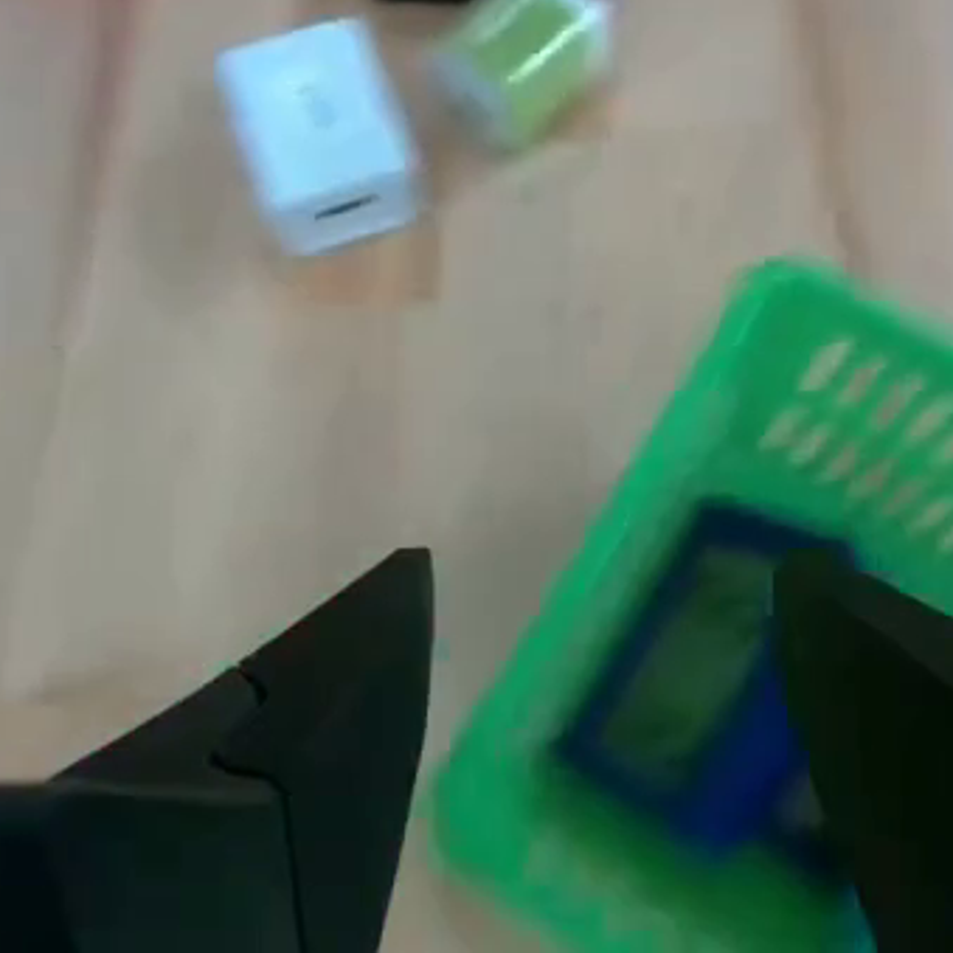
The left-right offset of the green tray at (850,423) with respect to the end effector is 5 cm right.
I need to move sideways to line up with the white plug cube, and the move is 6 cm left.
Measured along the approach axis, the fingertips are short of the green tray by 7 cm.
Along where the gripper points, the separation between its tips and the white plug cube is 13 cm.
